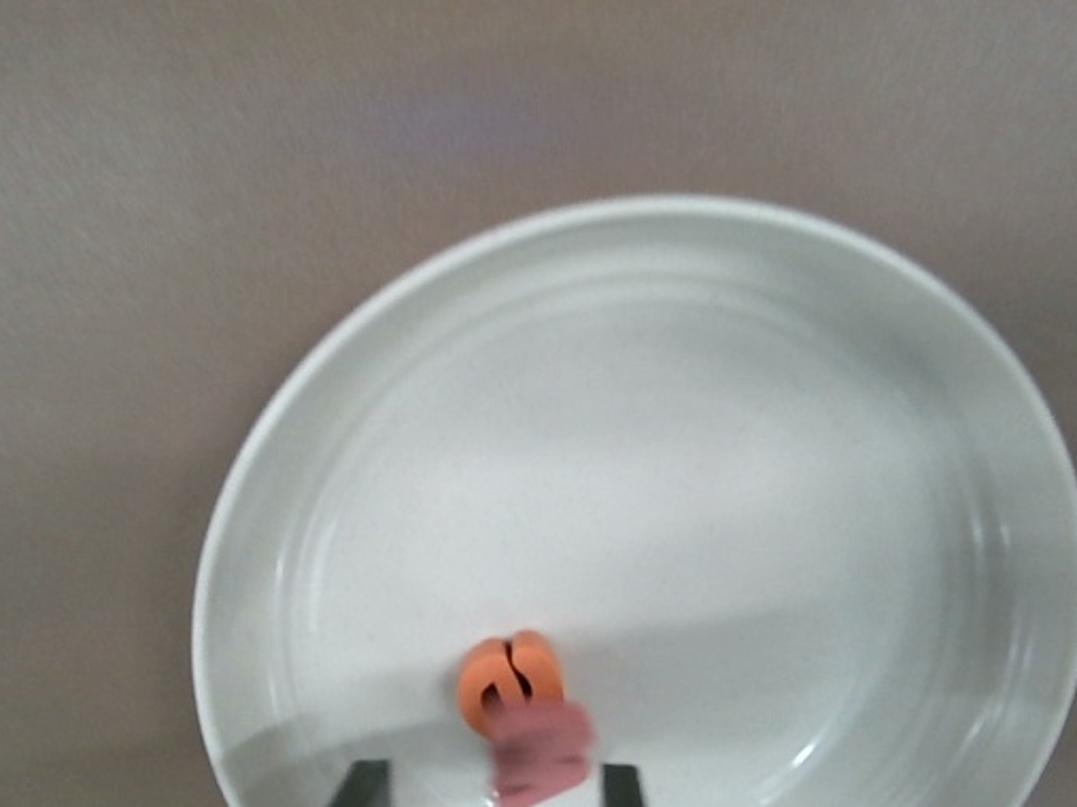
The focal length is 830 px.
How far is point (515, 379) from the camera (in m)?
0.18
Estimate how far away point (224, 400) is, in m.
0.18
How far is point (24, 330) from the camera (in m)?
0.17
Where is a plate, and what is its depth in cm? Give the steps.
Pixel: (691, 436)
Edge pixels: (199, 708), (1073, 475)
Size in pixels = √((1073 − 199)² + (708 − 475)²) = 905 px
Real size ≈ 19.3 cm
Depth = focal length × real size ÷ size in pixels = 830 × 19.3 ÷ 905 = 17.7 cm
